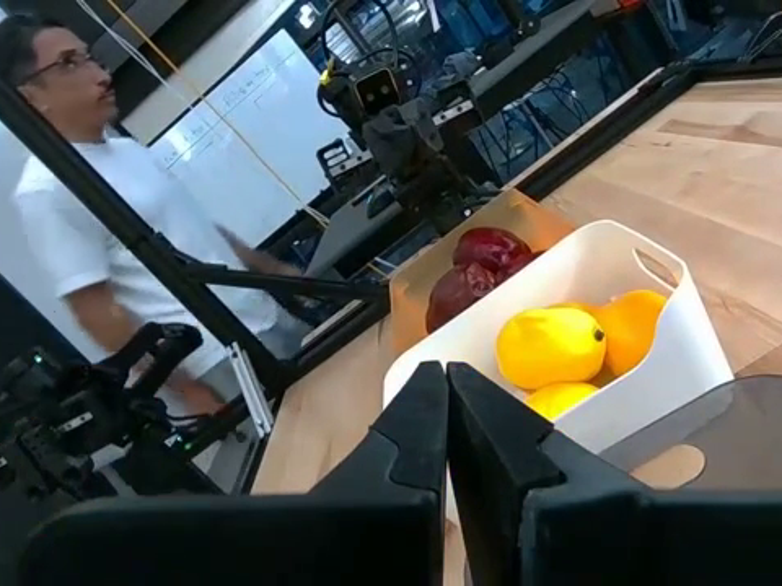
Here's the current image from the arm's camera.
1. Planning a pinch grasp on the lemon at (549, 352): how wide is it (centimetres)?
Something like 4.2 centimetres.
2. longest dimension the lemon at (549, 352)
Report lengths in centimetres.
6.2 centimetres.
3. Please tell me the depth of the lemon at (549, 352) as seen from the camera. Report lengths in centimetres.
Around 30.0 centimetres.
